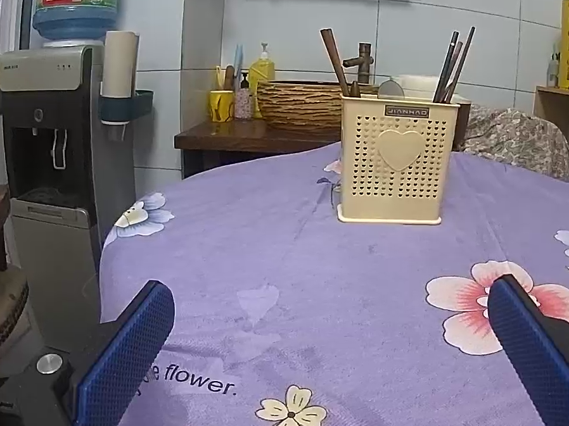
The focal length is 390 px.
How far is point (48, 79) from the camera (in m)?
0.753
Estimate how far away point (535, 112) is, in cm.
146.3
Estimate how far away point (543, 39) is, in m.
1.394
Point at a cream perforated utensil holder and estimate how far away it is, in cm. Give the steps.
Location: (395, 143)
Opposite edges: (342, 159), (448, 163)
Size in the image = sqrt((448 - 342)^2 + (163 - 159)^2) = 106 px
True size ≈ 13.1 cm
Depth = focal length * true size / size in the image = 390 * 13.1 / 106 = 48.2 cm
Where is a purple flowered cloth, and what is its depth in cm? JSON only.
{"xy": [332, 403], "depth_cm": 20.0}
